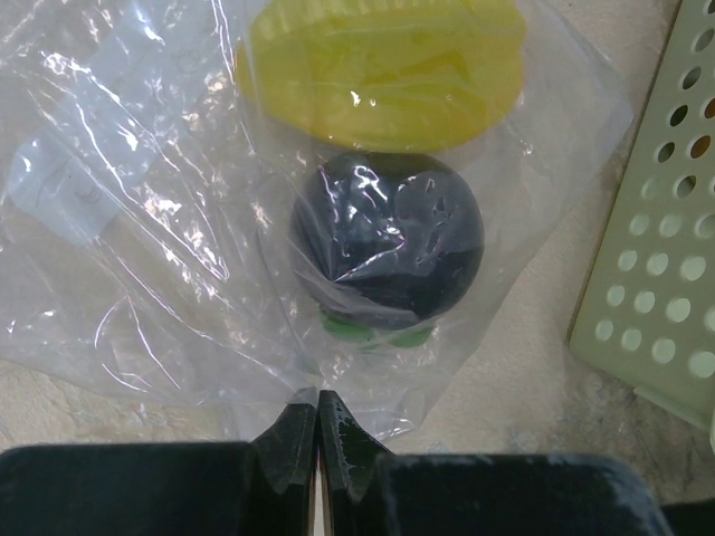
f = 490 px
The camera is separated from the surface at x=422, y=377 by 21.4 cm.
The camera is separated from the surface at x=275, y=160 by 17.5 cm.
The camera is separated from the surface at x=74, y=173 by 17.2 cm.
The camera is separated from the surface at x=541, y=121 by 21.2 cm.
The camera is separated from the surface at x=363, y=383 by 19.9 cm.
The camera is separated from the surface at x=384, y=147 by 15.3 cm.
